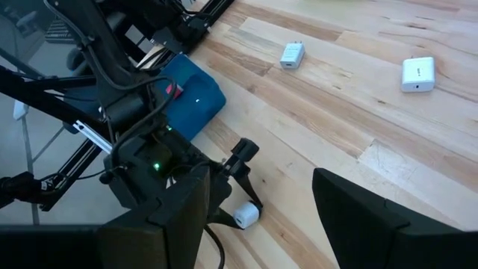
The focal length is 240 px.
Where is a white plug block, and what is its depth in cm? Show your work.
Position in the image: (419, 66)
Edges: (416, 58), (418, 91)
Apparent size = √((418 − 416)² + (91 − 58)²) = 33 px
Real size ≈ 5.1 cm
Distance = focal length × real size ÷ apparent size = 240 × 5.1 ÷ 33 = 37.1 cm
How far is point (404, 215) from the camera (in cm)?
6.4
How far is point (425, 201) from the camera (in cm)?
31.3
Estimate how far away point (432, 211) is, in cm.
30.6
